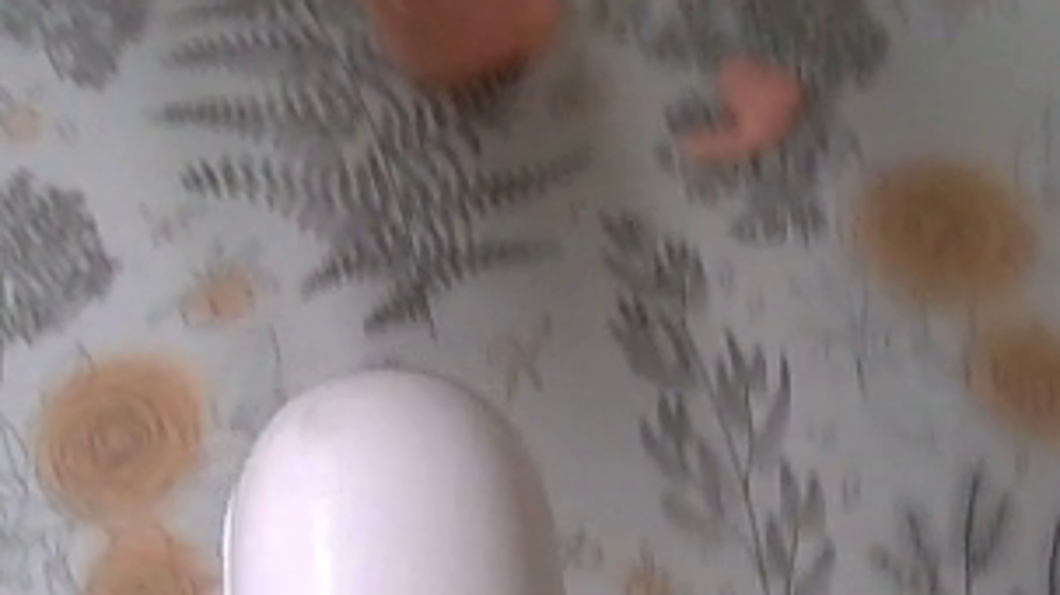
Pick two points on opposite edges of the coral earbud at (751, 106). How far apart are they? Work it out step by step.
Actual span ≈ 2.5 cm
Edge pixels: (720, 161), (774, 68)
Span in pixels = √((774 - 720)² + (161 - 68)²) = 108 px
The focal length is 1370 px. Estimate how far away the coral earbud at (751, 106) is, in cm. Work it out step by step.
Depth = focal length · actual span / span in pixels = 1370 · 2.5 / 108 = 31.7 cm
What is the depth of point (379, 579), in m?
0.080
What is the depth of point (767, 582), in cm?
28.5
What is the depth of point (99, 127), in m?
0.350
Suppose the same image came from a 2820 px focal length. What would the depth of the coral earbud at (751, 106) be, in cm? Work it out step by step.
Depth = focal length · actual span / span in pixels = 2820 · 2.5 / 108 = 65.3 cm
